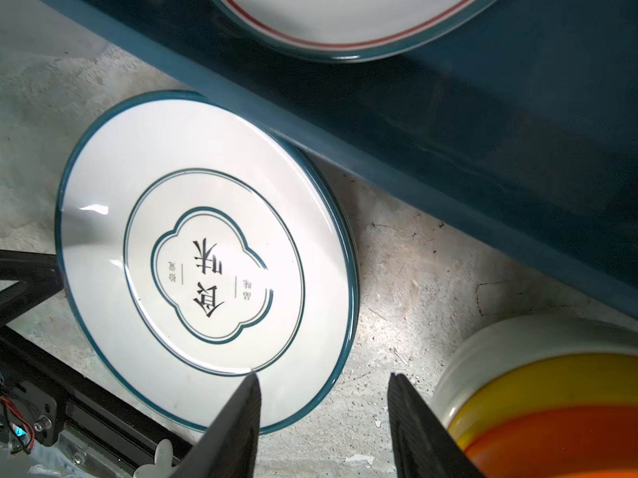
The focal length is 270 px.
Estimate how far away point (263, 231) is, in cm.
16.2
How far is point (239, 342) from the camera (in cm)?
18.4
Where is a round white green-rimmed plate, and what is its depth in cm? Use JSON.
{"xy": [205, 241], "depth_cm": 17.3}
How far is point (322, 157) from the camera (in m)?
0.090
